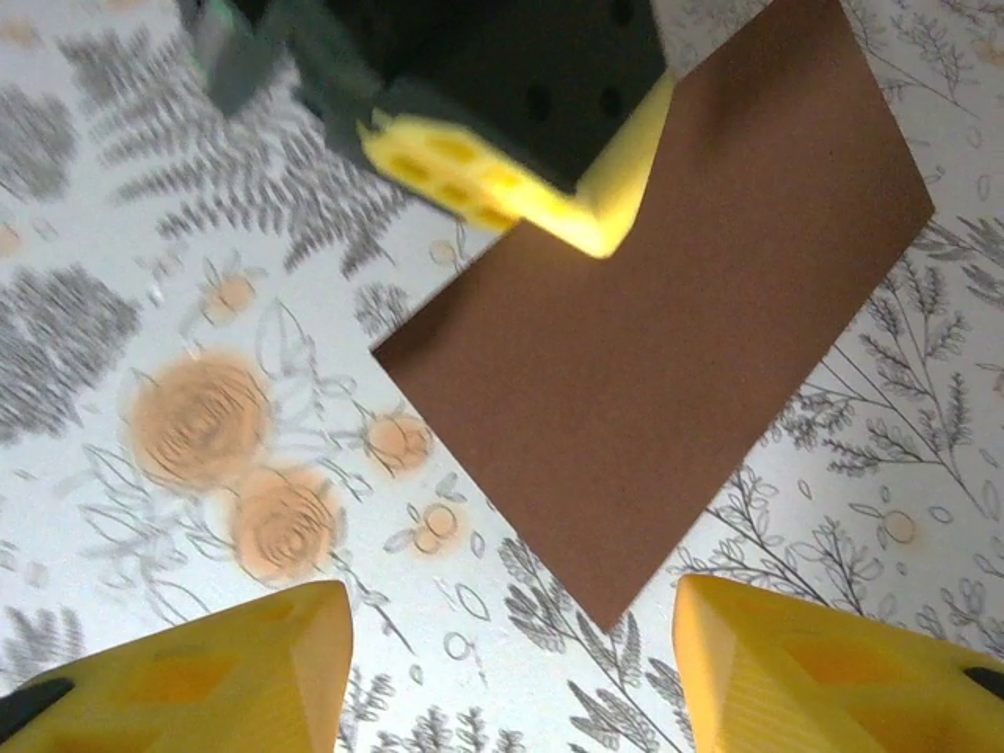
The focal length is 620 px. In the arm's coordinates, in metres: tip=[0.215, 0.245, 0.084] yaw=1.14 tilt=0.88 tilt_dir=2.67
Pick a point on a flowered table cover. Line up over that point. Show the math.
Flowered table cover: pixel (176, 487)
Where the gripper would land: (498, 633)
Gap right in the picture: about -0.089 m
Gap up in the picture: about 0.038 m
Picture right, in the arm's axes = (cos(yaw), sin(yaw)) = (cos(1.14), sin(1.14)) = (0.418, 0.909)
Picture up, in the arm's axes = (-sin(yaw), cos(yaw)) = (-0.909, 0.418)
Move = gap right * picture right + gap up * picture up = -0.089 * (0.418, 0.909) + 0.038 * (-0.909, 0.418) = (-0.072, -0.065) m
New position = tip + move = (0.215, 0.245) + (-0.072, -0.065) = (0.143, 0.180) m
Distance to move = sqrt((-0.072)^2 + (-0.065)^2) = 0.097 m
Lined up already (within 0.02 m)? 0.097 >= 0.02, so no
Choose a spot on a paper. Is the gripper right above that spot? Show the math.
Paper: pixel (601, 392)
Where the gripper would land: (498, 633)
Gap right in the picture: about 0.025 m
Gap up in the picture: about 0.052 m
Picture right, in the arm's axes = (cos(yaw), sin(yaw)) = (cos(1.14), sin(1.14)) = (0.418, 0.909)
Picture up, in the arm's axes = (-sin(yaw), cos(yaw)) = (-0.909, 0.418)
Move = gap right * picture right + gap up * picture up = 0.025 * (0.418, 0.909) + 0.052 * (-0.909, 0.418) = (-0.037, 0.044) m
New position = tip + move = (0.215, 0.245) + (-0.037, 0.044) = (0.178, 0.289) m
Distance to move = sqrt((-0.037)^2 + 0.044^2) = 0.057 m
Lined up (within 0.02 m)? 0.057 >= 0.02, so no
